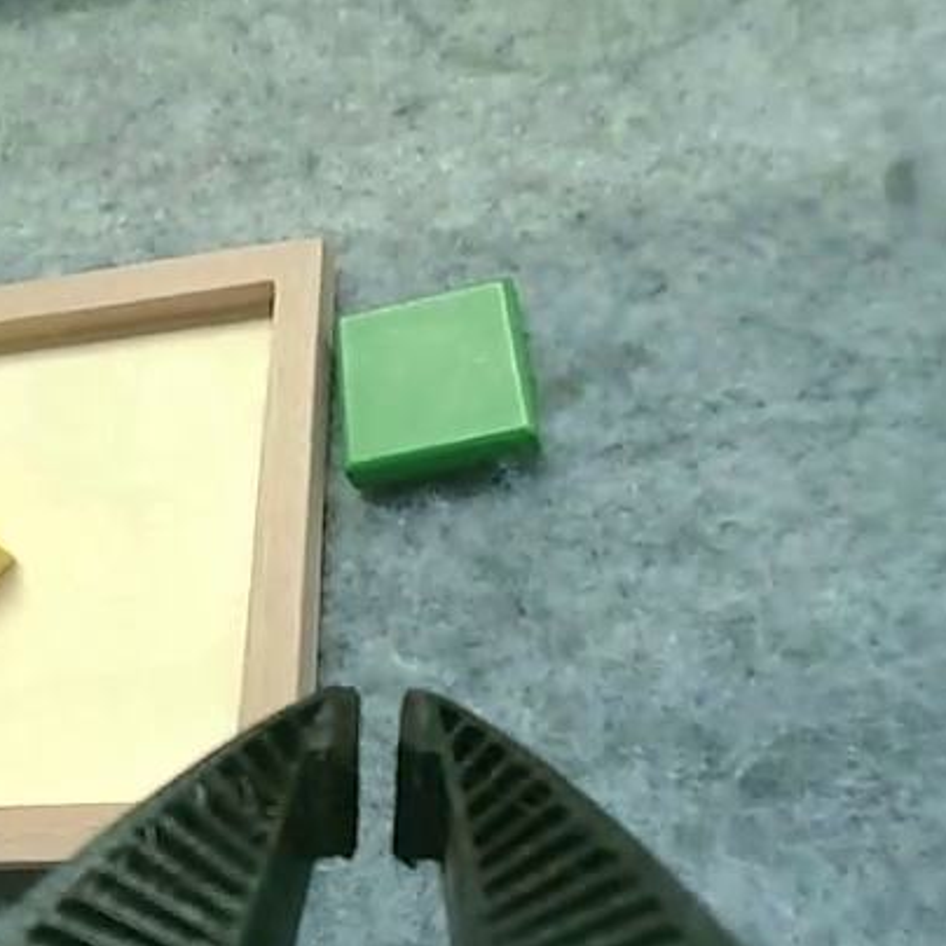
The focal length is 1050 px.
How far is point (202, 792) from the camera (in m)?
0.10
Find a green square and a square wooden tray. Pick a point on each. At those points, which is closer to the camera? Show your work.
Green square: pixel (436, 371), depth ≈ 19.1 cm
Square wooden tray: pixel (151, 394), depth ≈ 21.5 cm
Comparison: 19.1 < 21.5
Closer: green square
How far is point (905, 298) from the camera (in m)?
0.19
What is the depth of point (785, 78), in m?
0.21
